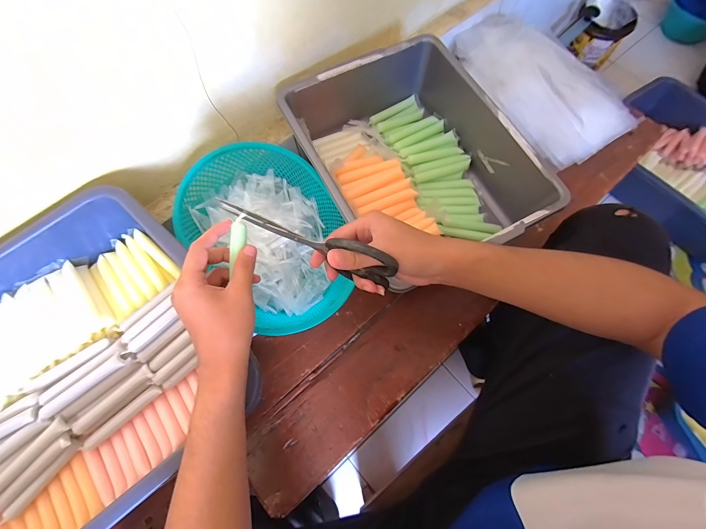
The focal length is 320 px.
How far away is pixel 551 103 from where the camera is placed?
62.9 cm

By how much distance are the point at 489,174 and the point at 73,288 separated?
668 millimetres

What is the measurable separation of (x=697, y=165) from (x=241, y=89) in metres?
1.232

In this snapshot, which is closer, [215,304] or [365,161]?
[215,304]

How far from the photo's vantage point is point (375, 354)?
49.8 cm

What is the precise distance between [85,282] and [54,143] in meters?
0.646

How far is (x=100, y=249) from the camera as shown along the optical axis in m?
0.493

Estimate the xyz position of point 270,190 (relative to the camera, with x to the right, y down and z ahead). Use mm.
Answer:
(-138, -123, 534)

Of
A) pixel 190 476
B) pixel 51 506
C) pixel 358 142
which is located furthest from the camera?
pixel 358 142

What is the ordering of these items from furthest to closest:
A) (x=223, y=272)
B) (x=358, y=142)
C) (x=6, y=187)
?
(x=6, y=187)
(x=358, y=142)
(x=223, y=272)

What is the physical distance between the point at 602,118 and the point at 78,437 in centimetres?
99.6

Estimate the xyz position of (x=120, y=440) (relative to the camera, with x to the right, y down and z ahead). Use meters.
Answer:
(-0.309, 0.235, 0.428)

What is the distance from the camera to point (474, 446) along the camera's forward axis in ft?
1.596

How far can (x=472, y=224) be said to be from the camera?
1.821ft

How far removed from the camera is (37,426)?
0.396 metres

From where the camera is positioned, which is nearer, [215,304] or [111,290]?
[215,304]

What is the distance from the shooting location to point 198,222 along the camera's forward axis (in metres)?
0.502

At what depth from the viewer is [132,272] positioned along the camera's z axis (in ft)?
1.562

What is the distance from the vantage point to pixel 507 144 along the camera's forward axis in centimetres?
51.1

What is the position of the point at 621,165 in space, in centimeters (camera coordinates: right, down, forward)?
(52.3, -19.4, 62.6)

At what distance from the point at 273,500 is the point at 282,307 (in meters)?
0.256

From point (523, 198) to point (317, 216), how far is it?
34.1 cm

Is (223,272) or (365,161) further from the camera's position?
(365,161)
